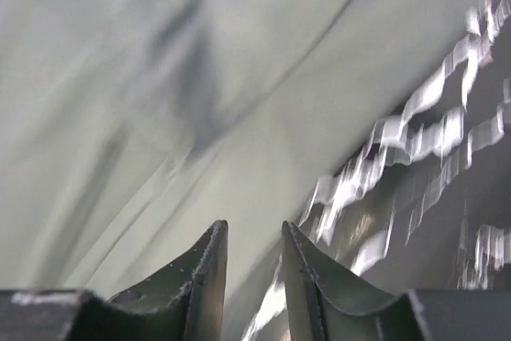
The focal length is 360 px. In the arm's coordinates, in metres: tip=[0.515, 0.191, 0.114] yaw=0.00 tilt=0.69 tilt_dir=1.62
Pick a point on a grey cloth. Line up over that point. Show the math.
Grey cloth: at (149, 99)
Going straight down, the gripper lands at: (260, 184)
Gap right in the image: about -0.073 m
Gap up in the image: about 0.057 m
Image right, in the arm's axes = (cos(yaw), sin(yaw)) = (cos(0.00), sin(0.00)) = (1.000, 0.000)
Image up, in the arm's axes = (-sin(yaw), cos(yaw)) = (0.000, 1.000)
Move = gap right * image right + gap up * image up = -0.073 * (1.000, 0.000) + 0.057 * (0.000, 1.000) = (-0.073, 0.057) m
New position = tip + move = (0.515, 0.191) + (-0.073, 0.057) = (0.442, 0.248) m
Distance to move = sqrt((-0.073)^2 + 0.057^2) = 0.093 m
Lined up already (within 0.02 m)? 0.093 >= 0.02, so no
